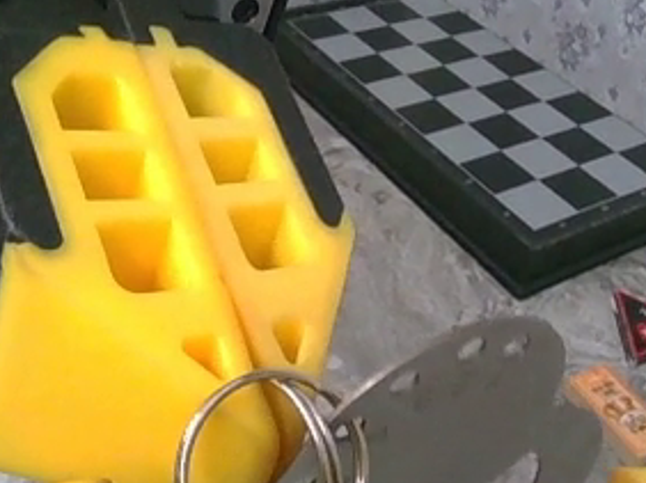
point x=56, y=19 depth from viewpoint: 12.5 cm
measured depth of point x=230, y=468: 10.7 cm
point x=461, y=312 depth estimate: 56.8 cm
point x=205, y=333 camera depth: 10.8 cm
depth to point x=280, y=239: 12.7 cm
point x=528, y=172 camera distance: 62.4 cm
